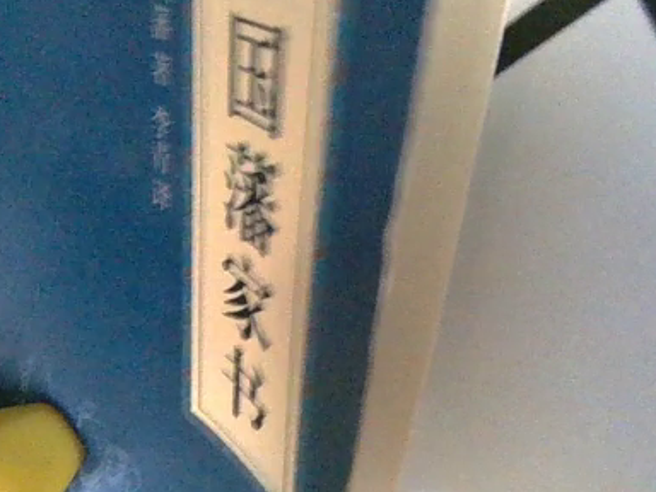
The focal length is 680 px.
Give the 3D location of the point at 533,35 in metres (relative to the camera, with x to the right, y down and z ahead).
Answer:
(0.022, -0.022, 0.075)

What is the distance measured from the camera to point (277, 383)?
92 millimetres

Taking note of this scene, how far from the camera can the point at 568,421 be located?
8.1 centimetres

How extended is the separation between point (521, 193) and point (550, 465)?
0.114 feet

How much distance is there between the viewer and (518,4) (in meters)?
0.075

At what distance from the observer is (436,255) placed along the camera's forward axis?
8.5 centimetres

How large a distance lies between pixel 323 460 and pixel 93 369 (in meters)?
0.059

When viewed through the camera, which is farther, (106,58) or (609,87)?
(106,58)

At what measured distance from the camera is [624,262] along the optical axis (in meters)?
0.073

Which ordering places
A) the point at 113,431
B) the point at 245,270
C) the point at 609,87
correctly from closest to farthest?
1. the point at 609,87
2. the point at 245,270
3. the point at 113,431

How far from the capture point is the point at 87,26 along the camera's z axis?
10.4 centimetres

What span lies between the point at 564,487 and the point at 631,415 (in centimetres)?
1.4

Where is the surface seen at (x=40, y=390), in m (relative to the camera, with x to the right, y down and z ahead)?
(-0.056, 0.028, 0.127)

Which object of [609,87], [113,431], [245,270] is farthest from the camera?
[113,431]

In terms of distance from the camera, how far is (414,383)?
0.094 m

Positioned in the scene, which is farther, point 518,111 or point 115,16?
point 115,16

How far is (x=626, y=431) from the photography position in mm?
77

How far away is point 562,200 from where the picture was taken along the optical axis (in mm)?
76

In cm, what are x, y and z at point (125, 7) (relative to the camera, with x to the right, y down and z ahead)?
(-3.0, -3.5, 10.2)

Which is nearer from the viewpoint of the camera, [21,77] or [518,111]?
[518,111]

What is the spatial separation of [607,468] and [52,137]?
9.6cm

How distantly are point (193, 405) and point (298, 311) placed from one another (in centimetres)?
4.3

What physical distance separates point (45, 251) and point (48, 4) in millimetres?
41
